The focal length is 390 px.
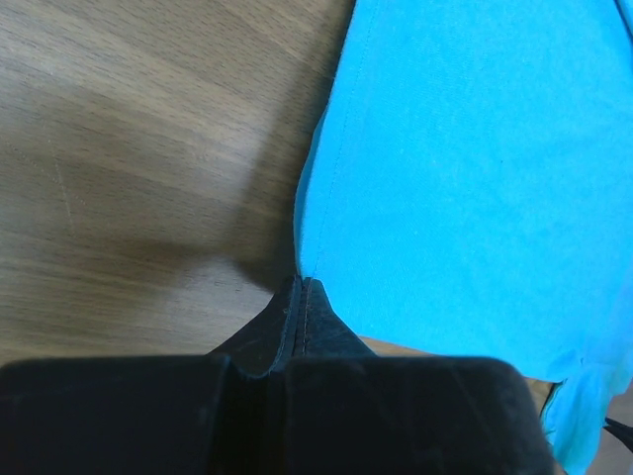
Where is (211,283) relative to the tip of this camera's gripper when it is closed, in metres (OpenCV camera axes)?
(-0.041, 0.001, 0.017)

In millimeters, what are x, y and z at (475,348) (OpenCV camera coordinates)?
(114, 77, 282)

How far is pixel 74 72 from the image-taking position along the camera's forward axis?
12.3 cm

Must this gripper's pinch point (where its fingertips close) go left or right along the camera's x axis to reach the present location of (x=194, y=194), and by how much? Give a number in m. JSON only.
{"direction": "left", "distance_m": 0.044}

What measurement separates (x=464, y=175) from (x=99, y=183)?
19.1 centimetres

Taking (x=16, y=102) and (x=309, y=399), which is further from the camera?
(x=16, y=102)

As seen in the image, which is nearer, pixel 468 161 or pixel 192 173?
pixel 192 173

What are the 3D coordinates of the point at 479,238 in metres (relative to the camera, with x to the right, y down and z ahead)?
(0.105, -0.003, 0.254)

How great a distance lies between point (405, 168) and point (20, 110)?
16.2 centimetres

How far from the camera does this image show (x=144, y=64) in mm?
133

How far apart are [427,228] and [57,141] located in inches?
7.09

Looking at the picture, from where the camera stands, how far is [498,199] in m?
0.26

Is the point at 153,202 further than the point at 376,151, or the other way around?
the point at 376,151

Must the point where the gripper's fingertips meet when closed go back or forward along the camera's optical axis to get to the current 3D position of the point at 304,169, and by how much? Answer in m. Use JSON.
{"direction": "forward", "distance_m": 0.023}

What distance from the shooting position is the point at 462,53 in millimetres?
206

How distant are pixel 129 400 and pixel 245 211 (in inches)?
5.43

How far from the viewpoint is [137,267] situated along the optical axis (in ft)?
0.49

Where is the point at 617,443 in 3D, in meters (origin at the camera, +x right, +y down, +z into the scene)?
(0.439, 0.295, 0.564)

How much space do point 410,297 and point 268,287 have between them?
0.09 metres

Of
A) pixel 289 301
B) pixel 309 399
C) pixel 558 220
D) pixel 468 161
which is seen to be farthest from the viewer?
pixel 558 220

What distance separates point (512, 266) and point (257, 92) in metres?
0.23

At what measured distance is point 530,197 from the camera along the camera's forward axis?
274 mm

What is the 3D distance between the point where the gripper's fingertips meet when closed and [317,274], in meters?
0.04

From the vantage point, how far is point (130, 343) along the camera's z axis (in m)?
0.15

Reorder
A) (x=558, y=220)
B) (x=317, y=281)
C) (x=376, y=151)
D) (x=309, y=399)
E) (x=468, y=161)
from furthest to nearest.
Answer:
(x=558, y=220), (x=468, y=161), (x=376, y=151), (x=317, y=281), (x=309, y=399)

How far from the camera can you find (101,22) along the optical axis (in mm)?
124

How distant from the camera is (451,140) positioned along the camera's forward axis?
21.8 centimetres
